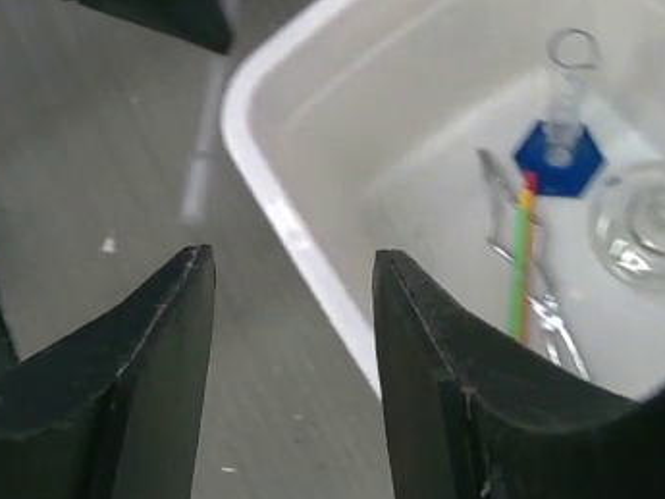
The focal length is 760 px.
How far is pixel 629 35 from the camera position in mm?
417

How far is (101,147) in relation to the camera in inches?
23.63

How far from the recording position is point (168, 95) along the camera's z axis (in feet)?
1.955

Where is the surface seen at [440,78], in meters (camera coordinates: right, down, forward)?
(0.068, -0.108, 0.471)

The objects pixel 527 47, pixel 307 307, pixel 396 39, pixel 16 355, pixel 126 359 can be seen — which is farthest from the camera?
pixel 16 355

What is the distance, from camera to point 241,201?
0.558 m

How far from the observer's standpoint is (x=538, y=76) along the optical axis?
0.516 metres

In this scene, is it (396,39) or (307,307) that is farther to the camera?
(307,307)

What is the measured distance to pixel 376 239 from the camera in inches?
20.63

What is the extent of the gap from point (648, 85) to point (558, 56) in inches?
4.83

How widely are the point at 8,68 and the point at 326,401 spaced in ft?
1.335

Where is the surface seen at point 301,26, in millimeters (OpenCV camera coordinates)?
(-16, -113, 374)

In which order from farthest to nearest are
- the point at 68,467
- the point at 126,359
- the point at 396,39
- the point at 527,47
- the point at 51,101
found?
the point at 51,101 → the point at 527,47 → the point at 396,39 → the point at 126,359 → the point at 68,467

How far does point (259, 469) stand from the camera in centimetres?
50.8

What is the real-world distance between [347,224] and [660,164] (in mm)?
200

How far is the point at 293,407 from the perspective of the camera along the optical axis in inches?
20.15

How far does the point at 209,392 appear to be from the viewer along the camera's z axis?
0.529 meters

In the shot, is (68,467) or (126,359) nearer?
(68,467)

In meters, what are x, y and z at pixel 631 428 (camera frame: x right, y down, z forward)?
(0.016, 0.010, 0.042)

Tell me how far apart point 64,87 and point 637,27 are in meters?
0.451

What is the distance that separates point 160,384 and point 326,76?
0.330m

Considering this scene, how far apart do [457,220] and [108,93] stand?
1.007ft

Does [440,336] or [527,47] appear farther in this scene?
[527,47]
